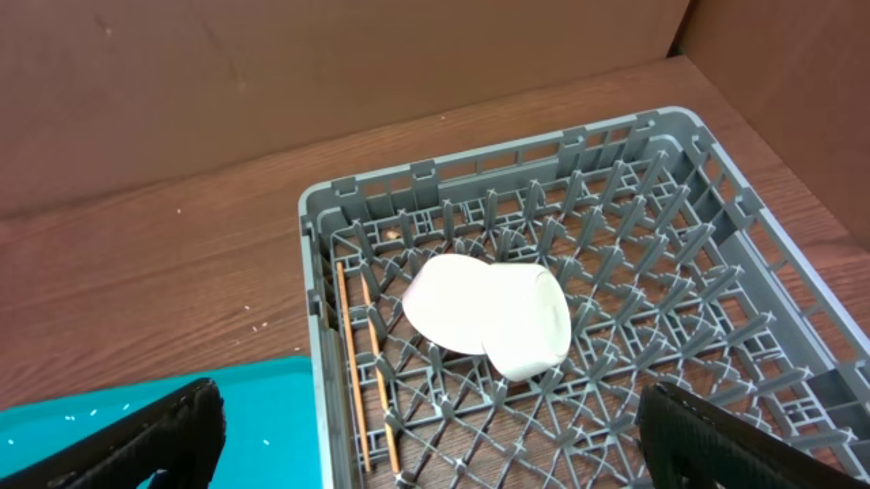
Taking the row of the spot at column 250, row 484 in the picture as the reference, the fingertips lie above it.
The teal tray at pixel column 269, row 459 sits 0.45 m from the gripper's fingertips.
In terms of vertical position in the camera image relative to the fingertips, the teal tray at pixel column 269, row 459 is further down.
